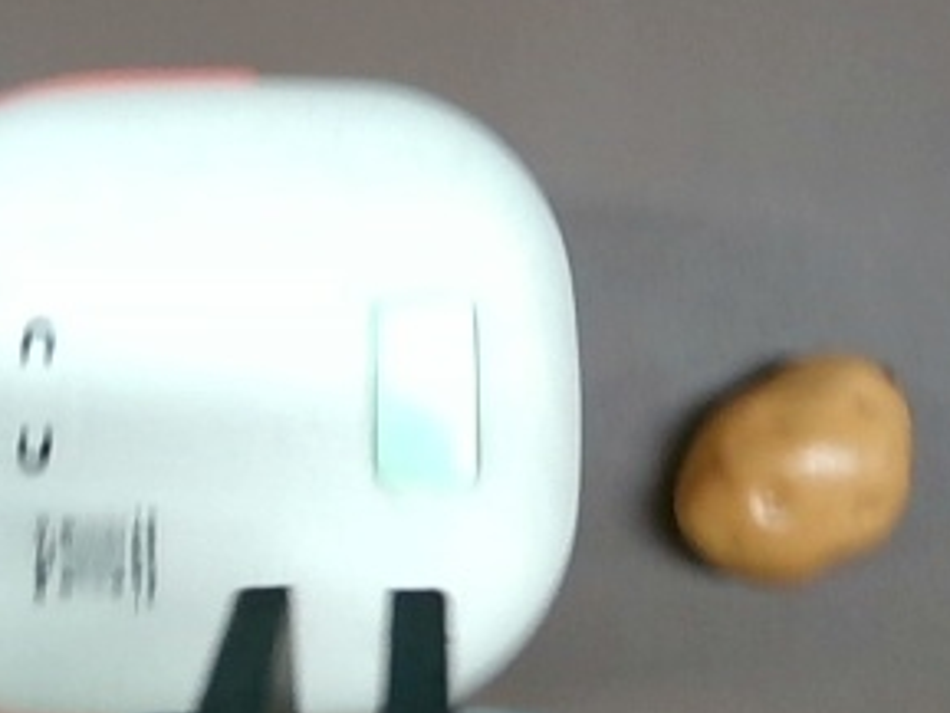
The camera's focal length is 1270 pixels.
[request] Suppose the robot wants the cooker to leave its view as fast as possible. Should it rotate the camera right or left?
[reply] right
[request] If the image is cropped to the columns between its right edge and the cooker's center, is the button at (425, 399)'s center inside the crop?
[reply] yes
